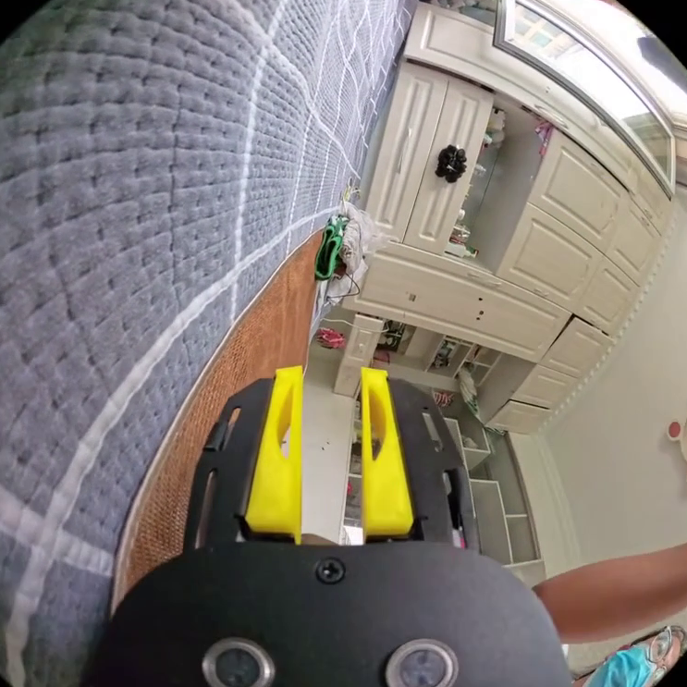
- Give the depth of the spot at pixel [532, 427] relative to the camera. Roughly is fine.
- About 3.2 metres
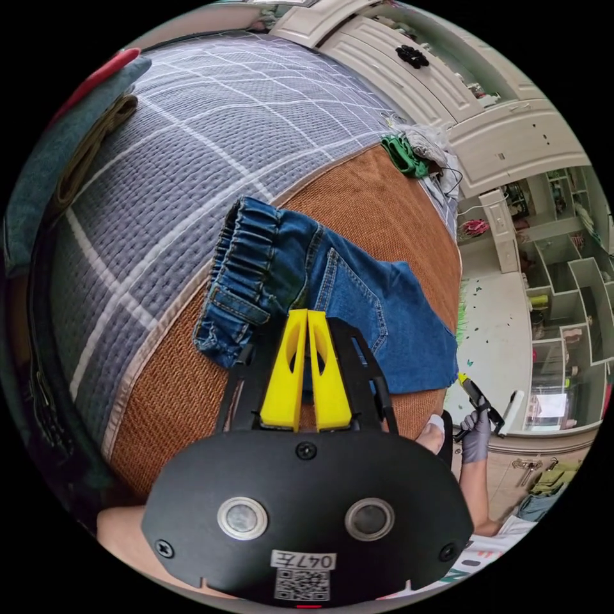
- Give the depth of the spot at pixel [449, 384] relative to the camera. Roughly is fine.
- About 0.5 metres
